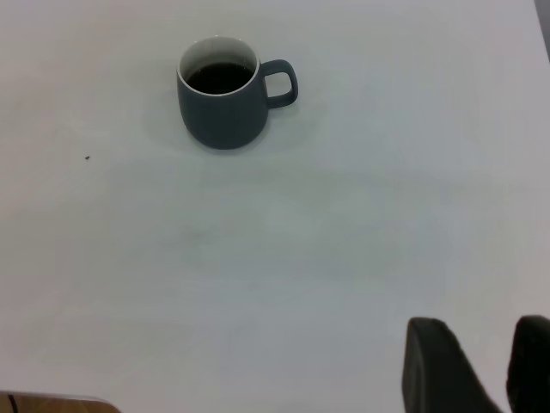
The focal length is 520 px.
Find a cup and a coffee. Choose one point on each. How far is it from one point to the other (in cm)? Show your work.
Cup: at (224, 99), depth ~ 49.9 cm
Coffee: at (218, 77), depth ~ 55.7 cm
Difference in the image plane ~ 3.7 cm
Depth difference = 55.7 - 49.9 = 5.8 cm
Total distance = sqrt(difference in the image plane**2 + depth difference**2) = sqrt(3.7**2 + 5.8**2) = 6.9 cm
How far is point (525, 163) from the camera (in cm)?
56.8
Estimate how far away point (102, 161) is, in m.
0.565
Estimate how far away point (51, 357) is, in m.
0.466
